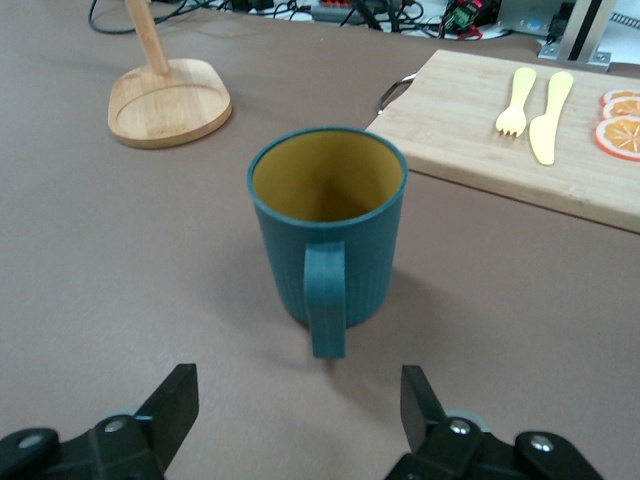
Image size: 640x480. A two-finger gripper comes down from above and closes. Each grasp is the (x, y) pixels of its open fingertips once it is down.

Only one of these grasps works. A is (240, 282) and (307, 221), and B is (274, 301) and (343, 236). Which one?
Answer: A

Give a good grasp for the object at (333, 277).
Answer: [[266, 266], [420, 214]]

